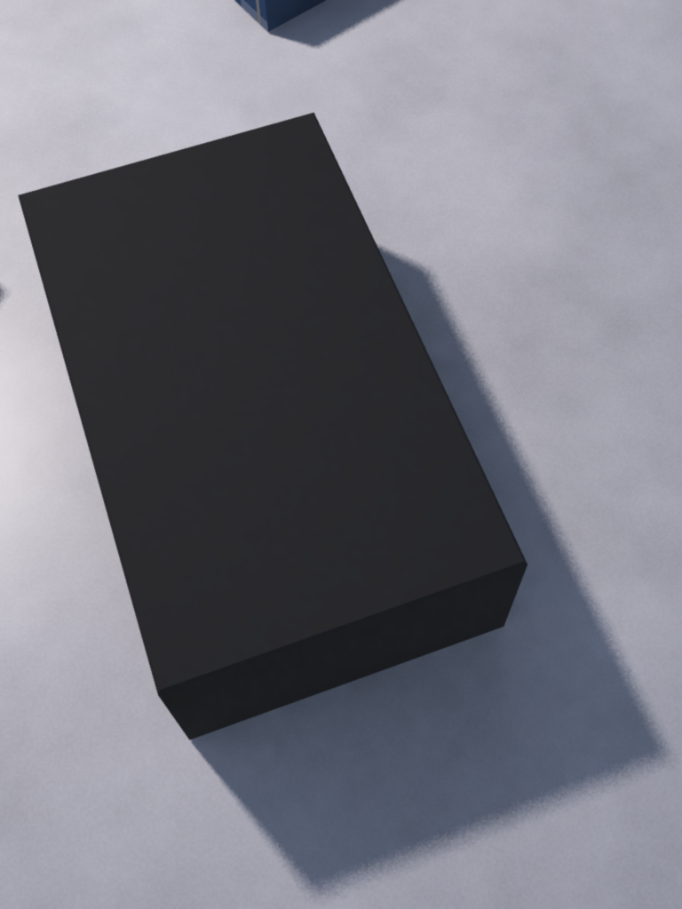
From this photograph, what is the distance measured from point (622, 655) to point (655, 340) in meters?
0.105

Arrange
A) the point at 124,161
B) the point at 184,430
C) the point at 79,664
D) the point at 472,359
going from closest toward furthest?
the point at 184,430 → the point at 79,664 → the point at 472,359 → the point at 124,161

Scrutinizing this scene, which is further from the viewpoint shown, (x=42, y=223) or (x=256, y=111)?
(x=256, y=111)

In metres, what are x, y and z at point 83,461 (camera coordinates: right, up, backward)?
(-0.078, -0.002, -0.317)

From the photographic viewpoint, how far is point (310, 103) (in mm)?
382

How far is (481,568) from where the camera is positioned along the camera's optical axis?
24.6cm

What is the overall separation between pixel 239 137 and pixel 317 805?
0.190 meters

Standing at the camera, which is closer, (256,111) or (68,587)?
(68,587)

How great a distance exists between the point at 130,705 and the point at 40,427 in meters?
0.093

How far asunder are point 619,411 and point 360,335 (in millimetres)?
94

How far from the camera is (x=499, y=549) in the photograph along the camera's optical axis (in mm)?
248

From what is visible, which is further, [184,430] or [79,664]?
[79,664]

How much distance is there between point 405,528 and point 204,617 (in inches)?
2.04

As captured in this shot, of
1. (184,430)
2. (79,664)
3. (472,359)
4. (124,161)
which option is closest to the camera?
(184,430)

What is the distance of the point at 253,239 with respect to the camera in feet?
0.958

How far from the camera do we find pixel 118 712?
0.282m

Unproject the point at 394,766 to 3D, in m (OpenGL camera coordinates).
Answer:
(0.014, -0.082, -0.274)

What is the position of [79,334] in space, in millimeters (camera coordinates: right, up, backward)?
(-70, 32, -279)

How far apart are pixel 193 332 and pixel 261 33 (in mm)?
177

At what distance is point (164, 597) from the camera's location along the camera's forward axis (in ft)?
0.802

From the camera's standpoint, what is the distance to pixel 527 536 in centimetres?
30.2

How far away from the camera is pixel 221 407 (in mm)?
267

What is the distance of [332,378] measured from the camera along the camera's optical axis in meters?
0.271
